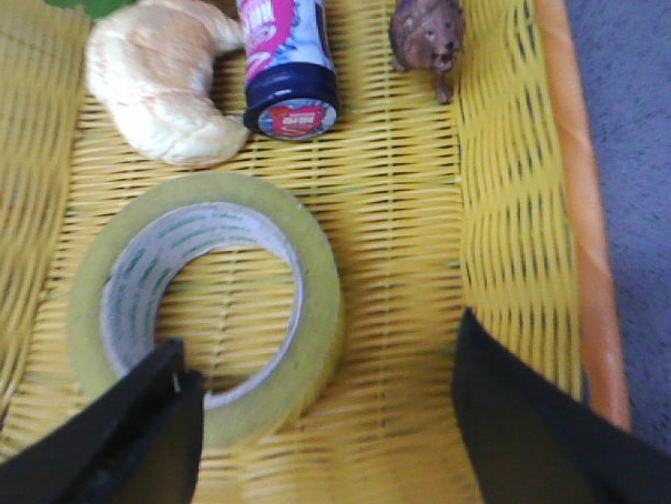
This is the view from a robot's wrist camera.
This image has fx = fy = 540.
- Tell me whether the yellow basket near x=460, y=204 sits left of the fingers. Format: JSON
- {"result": false}
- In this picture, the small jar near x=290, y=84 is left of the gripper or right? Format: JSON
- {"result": "left"}
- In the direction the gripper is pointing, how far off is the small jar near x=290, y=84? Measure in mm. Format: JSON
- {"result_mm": 168}
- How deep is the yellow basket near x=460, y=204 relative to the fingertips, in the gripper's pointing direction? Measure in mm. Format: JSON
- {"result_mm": 163}
